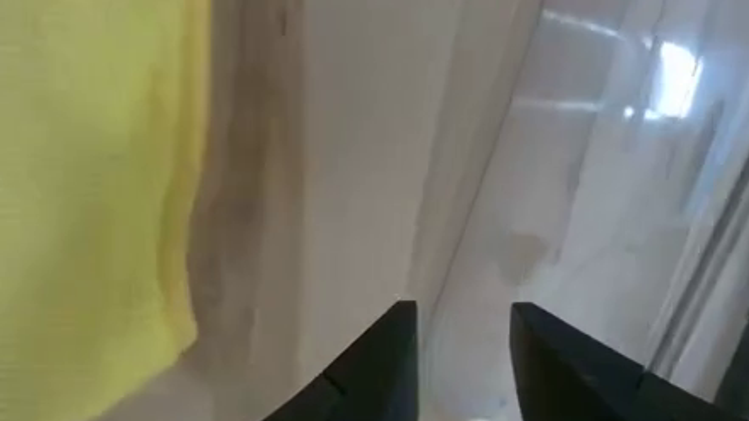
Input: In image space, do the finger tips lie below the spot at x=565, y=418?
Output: Nope.
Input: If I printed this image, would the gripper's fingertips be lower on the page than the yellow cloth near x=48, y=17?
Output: Yep.
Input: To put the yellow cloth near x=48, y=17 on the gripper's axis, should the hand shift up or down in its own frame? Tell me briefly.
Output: Go up.
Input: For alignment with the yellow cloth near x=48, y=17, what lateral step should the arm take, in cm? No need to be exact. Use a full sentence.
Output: Centering the tool tip on the yellow cloth near x=48, y=17 calls for a sideways translation of 8 cm to the left.
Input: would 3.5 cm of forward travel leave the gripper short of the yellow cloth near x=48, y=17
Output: nope
